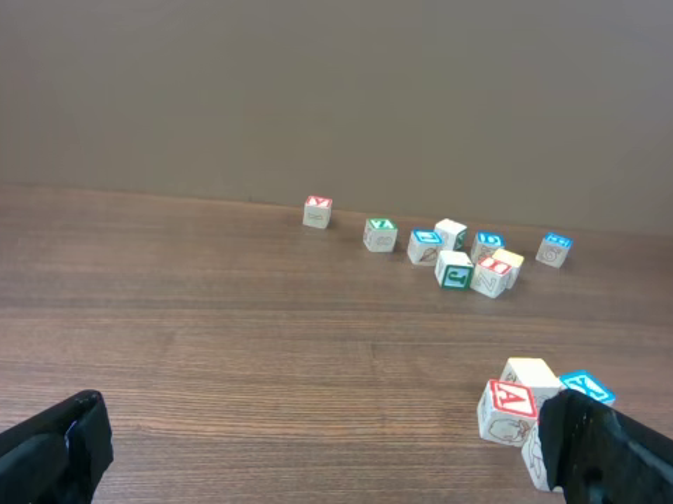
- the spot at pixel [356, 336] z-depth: 15.4 in
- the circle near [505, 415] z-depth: 11.7 in
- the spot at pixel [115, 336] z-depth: 14.0 in
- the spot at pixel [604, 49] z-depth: 22.0 in
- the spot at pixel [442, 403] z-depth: 13.1 in
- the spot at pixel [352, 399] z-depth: 12.9 in
